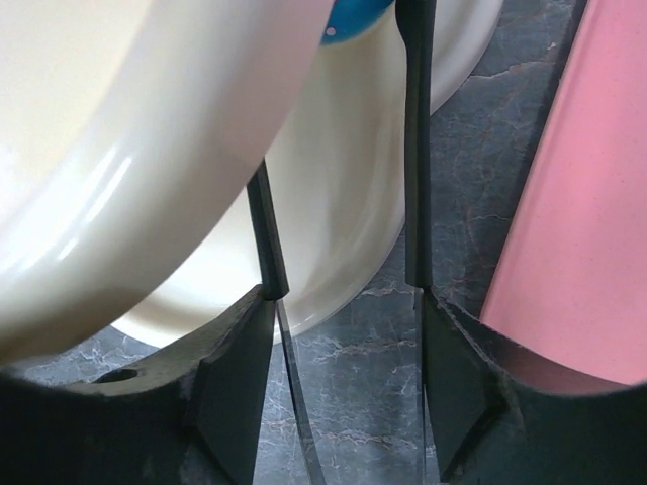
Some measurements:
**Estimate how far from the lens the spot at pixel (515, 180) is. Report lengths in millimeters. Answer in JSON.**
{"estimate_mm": 164}

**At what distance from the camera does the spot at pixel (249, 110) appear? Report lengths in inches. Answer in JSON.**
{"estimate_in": 2.9}

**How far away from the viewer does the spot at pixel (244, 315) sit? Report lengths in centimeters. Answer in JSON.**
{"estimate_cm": 11.3}

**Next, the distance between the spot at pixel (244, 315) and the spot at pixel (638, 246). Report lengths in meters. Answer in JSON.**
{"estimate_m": 0.141}

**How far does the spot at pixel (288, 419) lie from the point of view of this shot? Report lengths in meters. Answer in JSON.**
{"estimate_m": 0.180}

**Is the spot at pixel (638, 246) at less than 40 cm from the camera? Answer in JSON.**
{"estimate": true}

